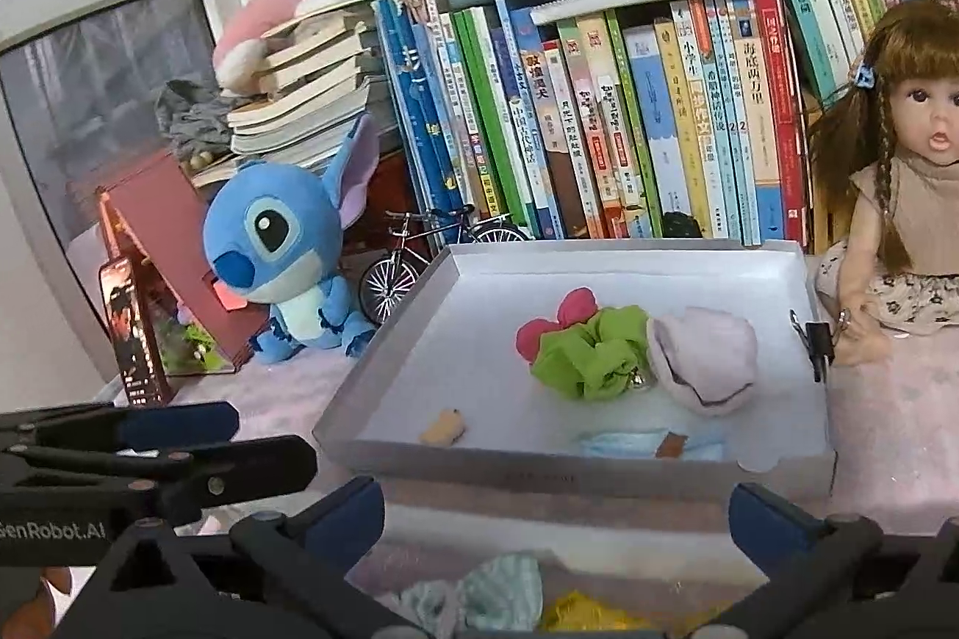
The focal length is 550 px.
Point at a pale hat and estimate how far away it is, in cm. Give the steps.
Pixel: (705, 353)
Endpoints: (649, 362), (757, 362)
Apparent size = 757 − 649 = 108 px
Real size ≈ 6.0 cm
Depth = focal length × real size ÷ apparent size = 550 × 6.0 ÷ 108 = 30.6 cm
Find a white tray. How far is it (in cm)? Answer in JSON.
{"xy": [392, 361], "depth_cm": 39.5}
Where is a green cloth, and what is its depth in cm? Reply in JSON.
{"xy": [594, 353], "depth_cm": 30.8}
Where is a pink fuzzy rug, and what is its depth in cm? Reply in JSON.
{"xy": [957, 441], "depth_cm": 23.9}
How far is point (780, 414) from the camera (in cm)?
28.1
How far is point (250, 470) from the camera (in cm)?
14.4
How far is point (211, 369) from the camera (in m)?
0.513
